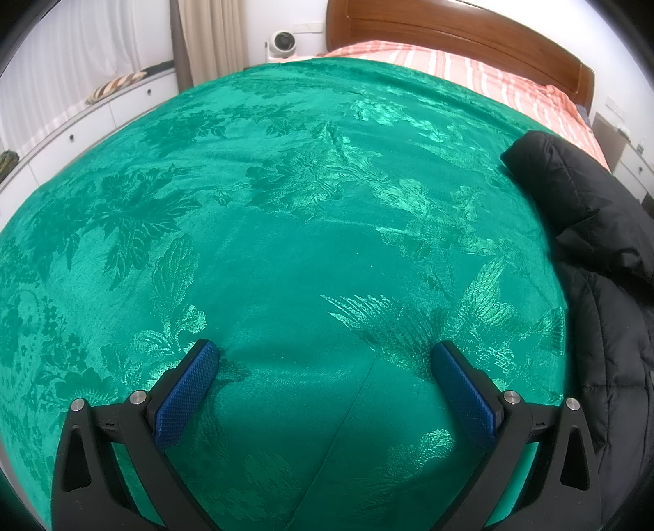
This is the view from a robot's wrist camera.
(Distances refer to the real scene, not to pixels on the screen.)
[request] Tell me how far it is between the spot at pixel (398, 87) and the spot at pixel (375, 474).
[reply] 21.6 inches.
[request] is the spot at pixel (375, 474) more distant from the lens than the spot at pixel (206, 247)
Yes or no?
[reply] No.
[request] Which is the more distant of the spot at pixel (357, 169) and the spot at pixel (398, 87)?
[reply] The spot at pixel (398, 87).
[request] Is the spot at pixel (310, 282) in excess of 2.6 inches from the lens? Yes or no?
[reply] Yes.
